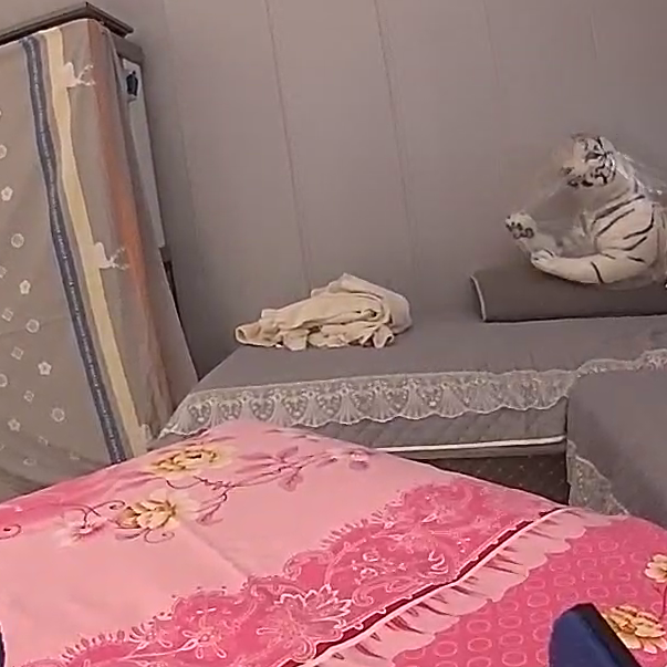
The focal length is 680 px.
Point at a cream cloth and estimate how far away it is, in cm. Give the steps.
Pixel: (331, 315)
Endpoints: (260, 314), (410, 308)
Span in the image = sqrt((410 - 260)^2 + (314 - 308)^2) = 150 px
Actual span: about 46.7 cm
Distance = focal length * actual span / span in the image = 680 * 46.7 / 150 = 211.7 cm
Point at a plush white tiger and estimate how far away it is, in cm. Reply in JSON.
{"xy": [594, 222], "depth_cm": 203.6}
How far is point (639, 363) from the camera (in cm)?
145.2
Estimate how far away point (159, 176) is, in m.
2.465
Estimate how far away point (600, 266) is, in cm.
202.9
